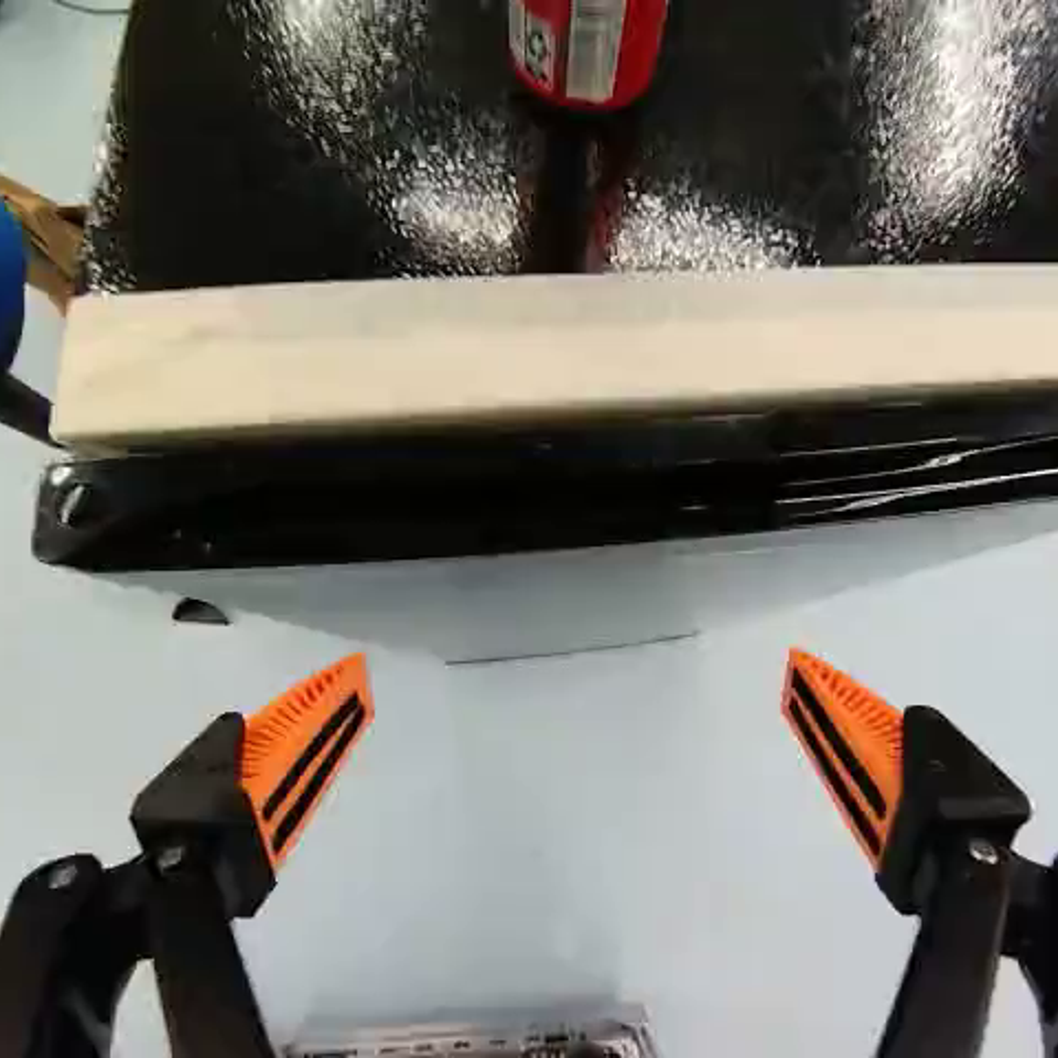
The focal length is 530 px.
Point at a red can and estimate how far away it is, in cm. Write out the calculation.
Position in the image: (583, 54)
Opposite edges: (512, 55), (657, 55)
Apparent size = 657 - 512 = 145 px
Real size ≈ 5.6 cm
Distance from the camera = focal length · real size / apparent size = 530 · 5.6 / 145 = 20.5 cm
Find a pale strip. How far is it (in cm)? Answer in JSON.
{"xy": [186, 364], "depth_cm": 16.8}
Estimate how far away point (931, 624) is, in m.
1.016
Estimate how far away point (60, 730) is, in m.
0.813
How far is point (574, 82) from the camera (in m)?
0.200
